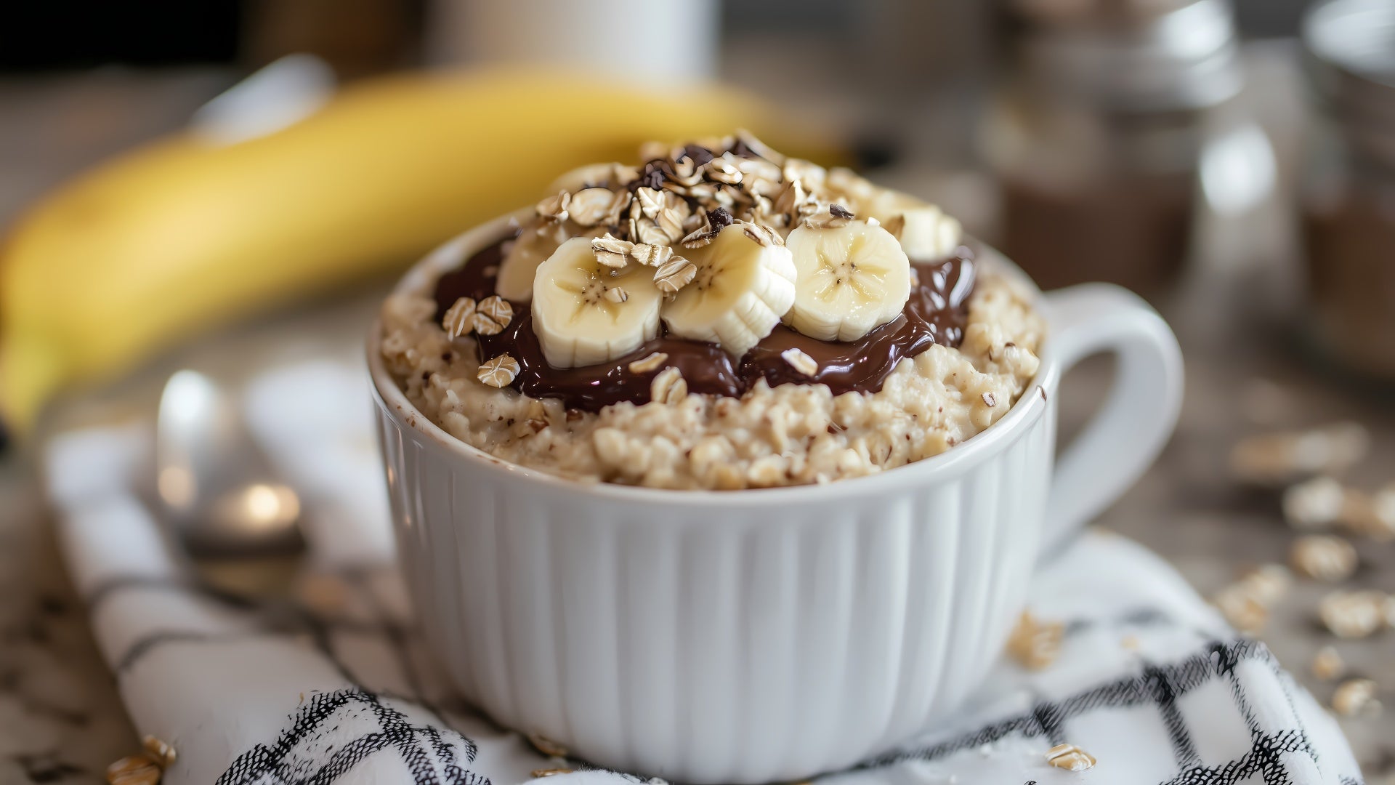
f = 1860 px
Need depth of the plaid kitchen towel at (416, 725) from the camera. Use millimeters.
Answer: 291 mm
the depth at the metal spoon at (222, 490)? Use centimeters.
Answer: 36.9 cm
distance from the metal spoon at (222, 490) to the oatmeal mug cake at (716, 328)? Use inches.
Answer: 5.5 in
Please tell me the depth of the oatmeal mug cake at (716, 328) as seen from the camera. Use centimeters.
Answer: 27.4 cm
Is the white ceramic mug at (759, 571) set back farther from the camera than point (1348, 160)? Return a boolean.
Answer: false
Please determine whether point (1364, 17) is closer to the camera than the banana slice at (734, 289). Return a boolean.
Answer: false
